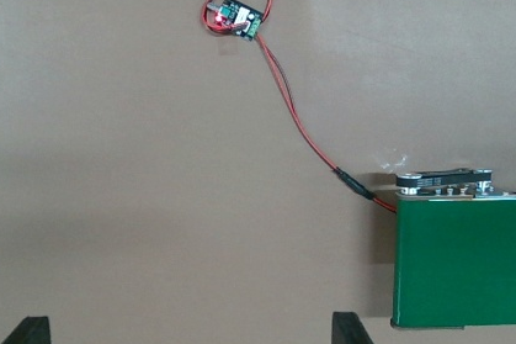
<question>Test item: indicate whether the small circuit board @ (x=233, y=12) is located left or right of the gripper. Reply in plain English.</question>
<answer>The side of the gripper that the small circuit board @ (x=233, y=12) is on is the right.</answer>
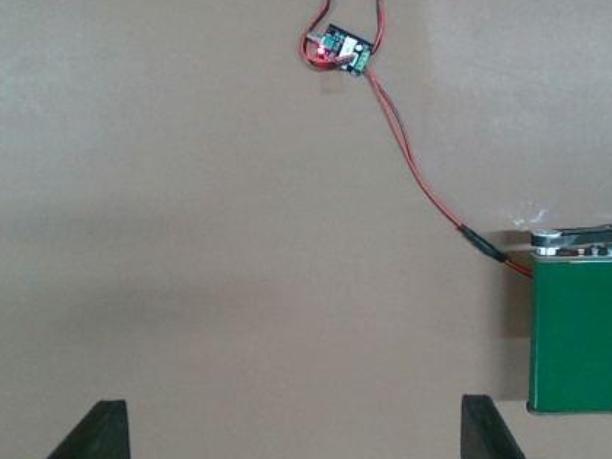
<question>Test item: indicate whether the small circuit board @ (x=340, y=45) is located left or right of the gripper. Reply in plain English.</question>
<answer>The side of the gripper that the small circuit board @ (x=340, y=45) is on is the right.</answer>
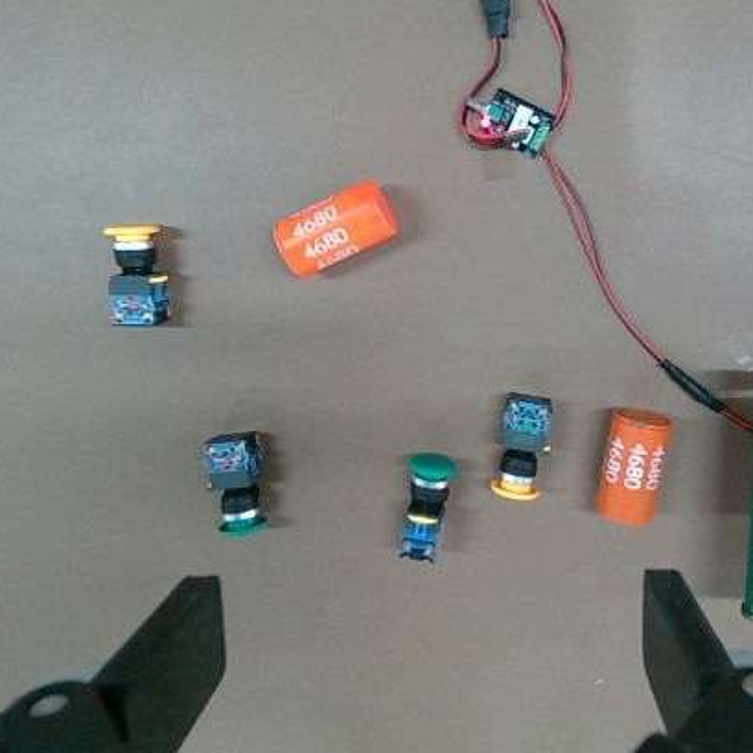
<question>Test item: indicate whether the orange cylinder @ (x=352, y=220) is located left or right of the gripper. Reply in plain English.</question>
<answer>The side of the gripper that the orange cylinder @ (x=352, y=220) is on is the left.</answer>
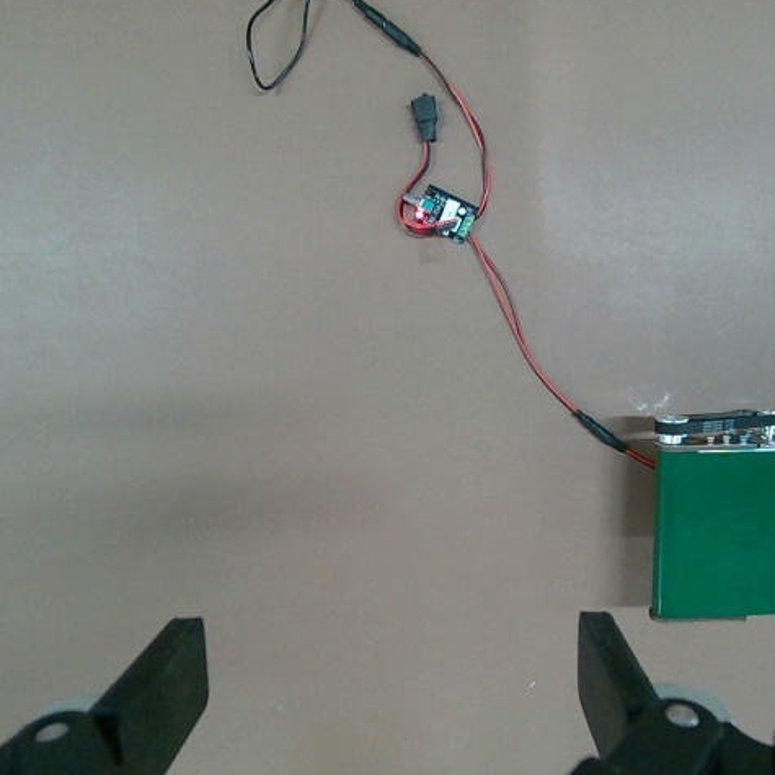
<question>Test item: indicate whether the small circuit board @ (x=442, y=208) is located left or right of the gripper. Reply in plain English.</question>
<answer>The side of the gripper that the small circuit board @ (x=442, y=208) is on is the right.</answer>
